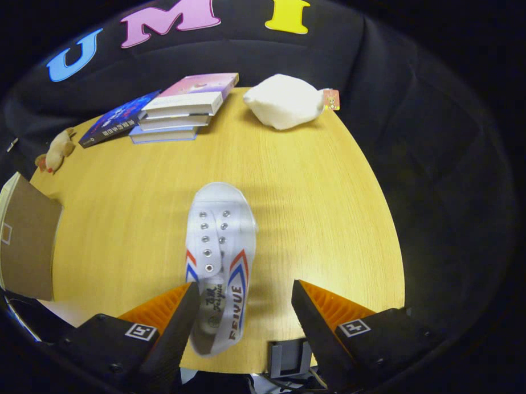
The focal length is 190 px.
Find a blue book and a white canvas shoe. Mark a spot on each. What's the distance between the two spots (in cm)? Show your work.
Blue book: at (182, 132), depth ~ 35.2 cm
White canvas shoe: at (222, 224), depth ~ 22.0 cm
Offset in the image plane ~ 23.9 cm
Depth offset = 35.2 - 22.0 = 13.2 cm
Straight-line distance = sqrt(offset in the image plane**2 + depth offset**2) = sqrt(23.9**2 + 13.2**2) = 27.3 cm
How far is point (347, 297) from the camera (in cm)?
20.0
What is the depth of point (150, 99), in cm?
36.7
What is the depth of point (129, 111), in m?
0.35
